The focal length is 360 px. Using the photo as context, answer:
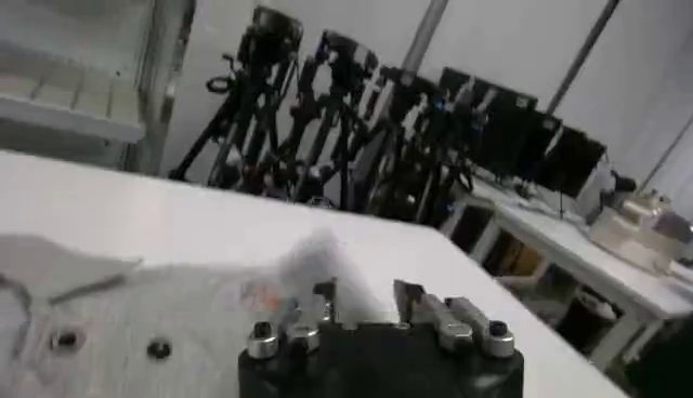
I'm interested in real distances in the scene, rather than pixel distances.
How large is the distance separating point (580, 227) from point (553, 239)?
60.9 centimetres

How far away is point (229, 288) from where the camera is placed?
0.316m

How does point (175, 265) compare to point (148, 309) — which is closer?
point (148, 309)

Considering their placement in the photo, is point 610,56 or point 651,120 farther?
point 651,120

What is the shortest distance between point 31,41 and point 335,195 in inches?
38.91

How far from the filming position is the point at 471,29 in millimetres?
1803

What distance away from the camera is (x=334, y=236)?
1.632 feet

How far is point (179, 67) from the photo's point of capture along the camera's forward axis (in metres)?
0.626

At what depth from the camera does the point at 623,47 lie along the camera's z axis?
7.835ft

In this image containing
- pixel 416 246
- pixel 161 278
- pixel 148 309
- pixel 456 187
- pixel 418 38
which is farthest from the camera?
pixel 418 38

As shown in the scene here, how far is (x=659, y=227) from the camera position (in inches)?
49.84

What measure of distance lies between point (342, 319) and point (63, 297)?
21.7cm

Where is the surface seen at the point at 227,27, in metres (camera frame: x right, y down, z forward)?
(-0.402, -0.593, 1.194)

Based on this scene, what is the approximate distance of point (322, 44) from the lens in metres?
0.977

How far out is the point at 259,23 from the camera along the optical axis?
2.995ft

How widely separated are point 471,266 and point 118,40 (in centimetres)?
104.0

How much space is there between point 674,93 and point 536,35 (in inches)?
72.83

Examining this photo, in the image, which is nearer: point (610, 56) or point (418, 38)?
point (418, 38)

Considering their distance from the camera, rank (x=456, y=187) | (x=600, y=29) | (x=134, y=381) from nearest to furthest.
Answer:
(x=134, y=381), (x=456, y=187), (x=600, y=29)

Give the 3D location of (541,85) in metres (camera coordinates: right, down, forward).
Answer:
(1.223, -0.741, 2.232)

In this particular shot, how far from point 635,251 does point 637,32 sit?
193.6 cm

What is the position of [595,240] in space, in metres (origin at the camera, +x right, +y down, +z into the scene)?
(0.950, 0.142, 1.360)

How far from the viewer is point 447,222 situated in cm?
149.9
